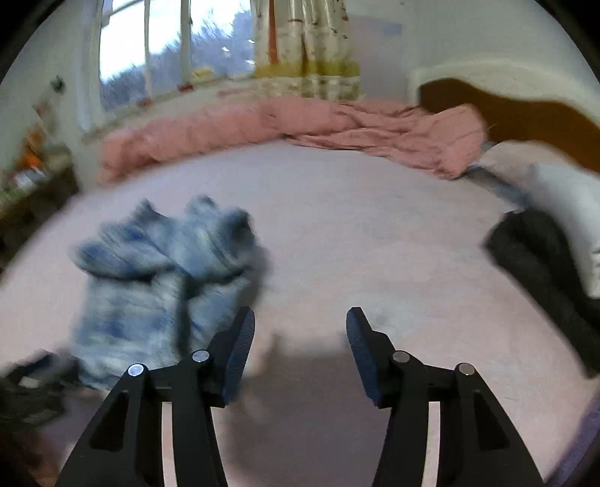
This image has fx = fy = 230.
Q1. Give me the range from the camera to the surface at (218, 375). Round it.
A1. I'd say 7 cm.

Q2. From the surface at (218, 375), how far is the surface at (314, 433)? Round it.
A2. That's roughly 10 cm.

Q3. How far away from the viewer does the surface at (212, 398) sit? Round it.
A3. 6 cm.

Q4. How far is the surface at (339, 439) from me, looking through this camera? Round it.
A4. The depth is 11 cm.

Q5. So which is further, the surface at (485, 355) or the surface at (455, 295)?
A5. Farther: the surface at (455, 295)

Q6. Looking at this photo, is the surface at (133, 167) farther from the camera than the surface at (314, 433)? Write 1 for yes and 0 for no.
A6. 1

